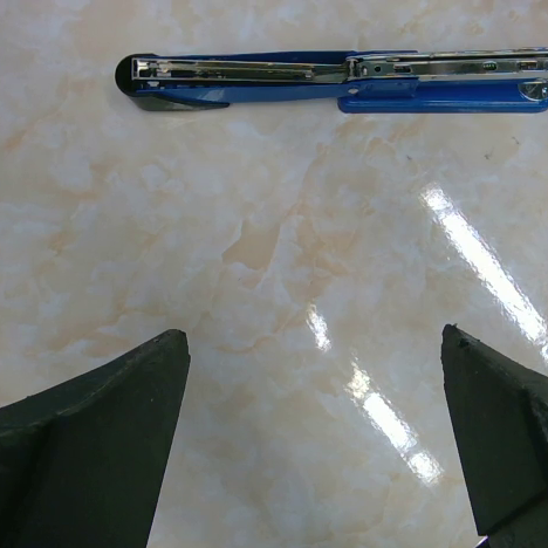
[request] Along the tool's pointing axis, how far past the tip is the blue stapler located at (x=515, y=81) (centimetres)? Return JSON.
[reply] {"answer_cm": 20.8}
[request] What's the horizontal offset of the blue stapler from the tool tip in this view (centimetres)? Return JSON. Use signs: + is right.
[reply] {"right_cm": 13.1}
